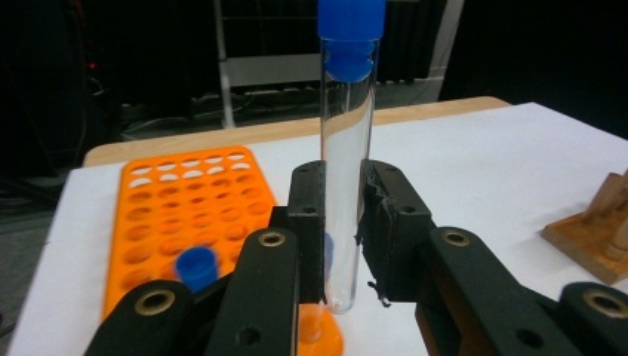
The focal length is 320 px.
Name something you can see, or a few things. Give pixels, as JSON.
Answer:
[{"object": "clear test tube", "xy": [344, 184]}]

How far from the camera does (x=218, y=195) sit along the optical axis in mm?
281

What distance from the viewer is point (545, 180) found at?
0.42 meters

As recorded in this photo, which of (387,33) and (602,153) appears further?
(387,33)

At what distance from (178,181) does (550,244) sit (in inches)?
14.42

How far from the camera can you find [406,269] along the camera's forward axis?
0.08 meters

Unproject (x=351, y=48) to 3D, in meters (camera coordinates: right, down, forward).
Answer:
(0.008, -0.026, 0.065)

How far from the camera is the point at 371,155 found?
447 millimetres

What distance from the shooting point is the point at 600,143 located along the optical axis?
514 millimetres

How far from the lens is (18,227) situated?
113.2 cm

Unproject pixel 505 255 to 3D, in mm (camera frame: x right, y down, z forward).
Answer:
(182, 73, 303)

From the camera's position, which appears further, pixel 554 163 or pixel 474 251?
pixel 554 163

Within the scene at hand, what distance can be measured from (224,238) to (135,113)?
2.04 m

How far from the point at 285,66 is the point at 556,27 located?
4.087 ft

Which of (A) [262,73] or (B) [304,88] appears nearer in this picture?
(A) [262,73]

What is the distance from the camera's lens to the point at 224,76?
5.422 feet

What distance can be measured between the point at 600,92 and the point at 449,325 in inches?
50.72

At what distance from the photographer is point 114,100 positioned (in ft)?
5.67
